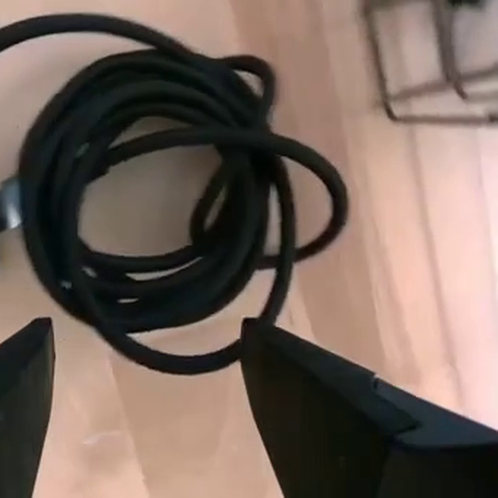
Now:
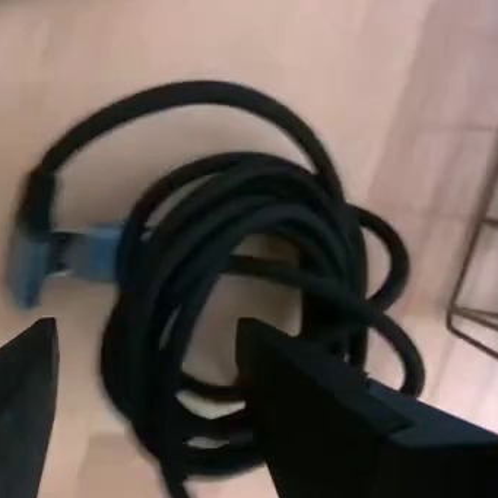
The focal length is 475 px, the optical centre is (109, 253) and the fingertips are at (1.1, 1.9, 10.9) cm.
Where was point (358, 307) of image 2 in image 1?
[252, 140]
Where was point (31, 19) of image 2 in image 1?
out of view
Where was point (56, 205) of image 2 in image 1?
out of view
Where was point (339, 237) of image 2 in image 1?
[202, 89]
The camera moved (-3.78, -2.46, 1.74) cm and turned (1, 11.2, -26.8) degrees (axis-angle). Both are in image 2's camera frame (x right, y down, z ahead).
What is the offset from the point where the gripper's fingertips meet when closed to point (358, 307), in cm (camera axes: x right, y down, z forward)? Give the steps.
Same point in image 1: (252, 140)
Lens distortion: small
Corrected for the turn = (252, 140) rotated by (-1, -11.2, 26.8) degrees = (190, 206)
Disparity in x = 190 − 358 = -168 px
Pixels from centre = 190 − 109 = 81 px
Depth = (focal length × move right − pixels from centre × move ahead) ÷ disparity = (475 × (-3.78) − 81 × 1.74) ÷ (-168) = (-1795.5 − 140.94) ÷ (-168) = -1936.44 ÷ (-168) = 11.5 cm
Right of the camera = (x − centre x) × depth ÷ focal length = (358 − 109) × 11.5 ÷ 475 = 6.0 cm
Down from the camera = (y − centre y) × depth ÷ focal length = (307 − 253) × 11.5 ÷ 475 = 1.3 cm
Offset = (right, down, depth) − fingertips = (6.0, 1.3, 11.5) − (1.1, 1.9, 10.9) = (4.9, -0.6, 0.6) cm
If I closed now, would that point be between the fingertips? no
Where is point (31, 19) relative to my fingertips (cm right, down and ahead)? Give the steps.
Same point in image 1: out of view, so can't triangulate
Estimated depth ≈ 10.2 cm
Right of the camera = (x − centre x) × depth ÷ focal length = (31 − 109) × 10.2 ÷ 475 = -1.7 cm
Down from the camera = (y − centre y) × depth ÷ focal length = (19 − 253) × 10.2 ÷ 475 = -5.0 cm
Offset = (right, down, depth) − fingertips = (-1.7, -5.0, 10.2) − (1.1, 1.9, 10.9) = (-2.8, -6.9, -0.7) cm
If I closed now, would that point be between the fingertips? no
